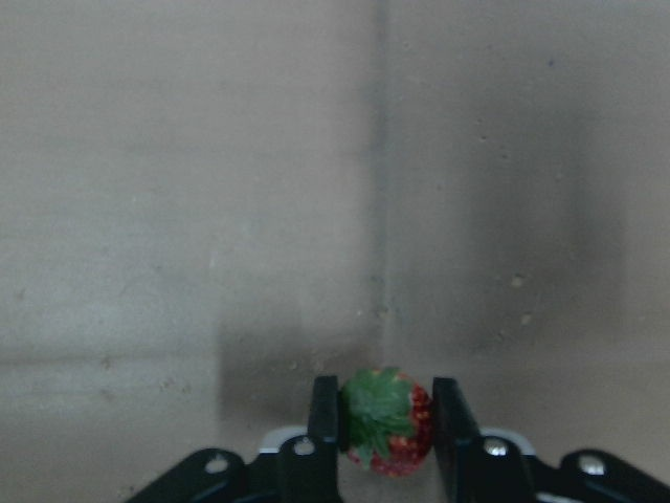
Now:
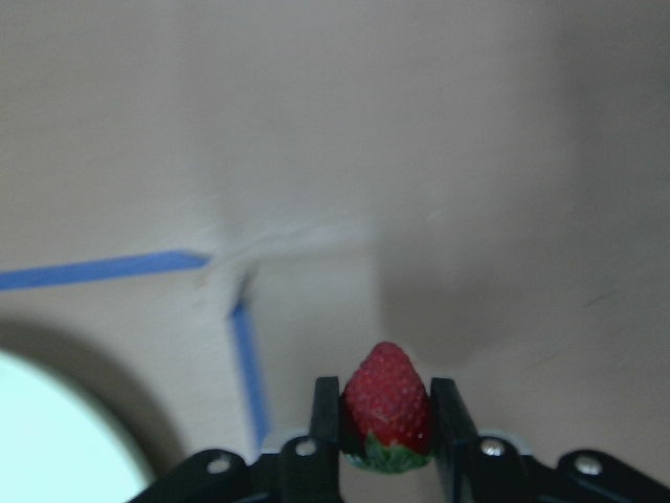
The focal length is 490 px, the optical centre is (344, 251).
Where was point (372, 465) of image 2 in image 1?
moved
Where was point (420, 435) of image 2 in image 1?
moved
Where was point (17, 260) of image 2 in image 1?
out of view
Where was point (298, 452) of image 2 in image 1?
on the gripper
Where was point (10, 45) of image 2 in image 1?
out of view
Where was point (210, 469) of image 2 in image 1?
on the gripper
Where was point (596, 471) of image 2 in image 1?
on the gripper
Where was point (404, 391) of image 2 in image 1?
moved
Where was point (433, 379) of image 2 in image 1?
on the gripper
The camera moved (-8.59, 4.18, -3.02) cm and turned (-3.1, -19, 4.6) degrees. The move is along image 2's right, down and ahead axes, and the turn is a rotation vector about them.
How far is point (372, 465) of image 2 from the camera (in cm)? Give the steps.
Same point in image 1: it moved, so can't triangulate
Depth ≈ 13.9 cm
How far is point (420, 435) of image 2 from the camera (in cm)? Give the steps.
Same point in image 1: it moved, so can't triangulate
Depth ≈ 13.5 cm
